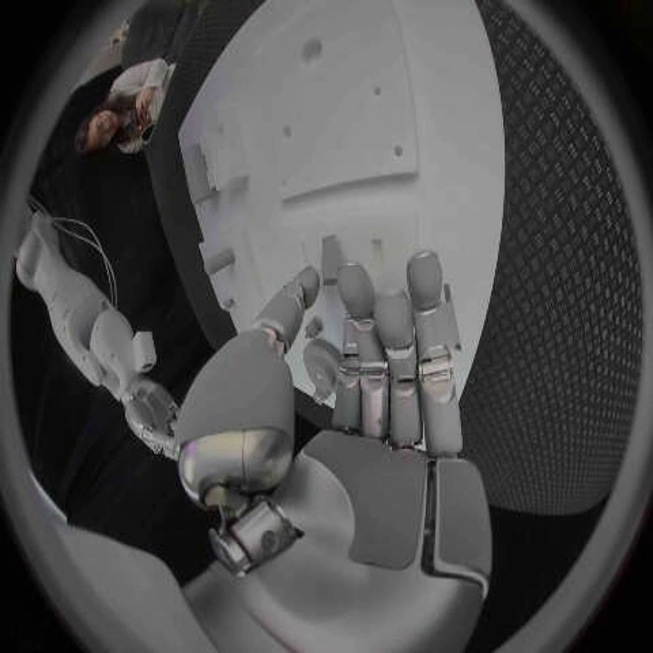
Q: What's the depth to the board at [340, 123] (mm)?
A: 90 mm.
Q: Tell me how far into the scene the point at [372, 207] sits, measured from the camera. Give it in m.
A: 0.111 m.
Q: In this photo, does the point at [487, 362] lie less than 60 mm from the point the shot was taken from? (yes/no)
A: No.
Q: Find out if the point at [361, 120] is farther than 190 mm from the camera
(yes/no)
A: No.
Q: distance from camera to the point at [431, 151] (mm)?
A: 79 mm.
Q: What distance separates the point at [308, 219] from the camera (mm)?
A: 142 mm.
